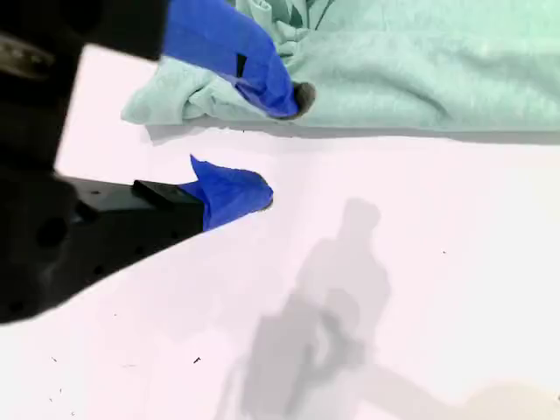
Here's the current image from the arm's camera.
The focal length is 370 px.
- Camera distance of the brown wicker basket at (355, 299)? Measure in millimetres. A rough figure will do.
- This photo doesn't show any brown wicker basket.
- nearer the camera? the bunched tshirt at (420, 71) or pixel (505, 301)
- Pixel (505, 301) is nearer the lens.
